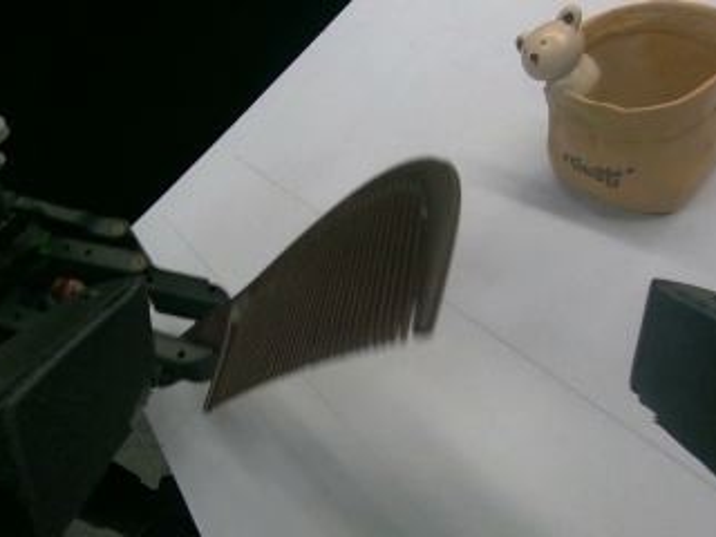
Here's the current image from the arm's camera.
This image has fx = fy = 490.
The range offset of the spot at (338,81) beyond the tan pot at (643,124) is 264 mm.
By my estimate, the spot at (173,92) is 1048 mm from the camera.
Of the spot at (589,497) and the spot at (372,30), the more distant from the viewpoint is the spot at (372,30).
distance from the tan pot at (643,124) to the spot at (558,325) is roughly 103 mm
The distance between the lens and the spot at (57,289) is 221 mm.
Measured from the camera, the spot at (580,209) is 282 mm away.
The spot at (558,325) is at a depth of 254 mm.
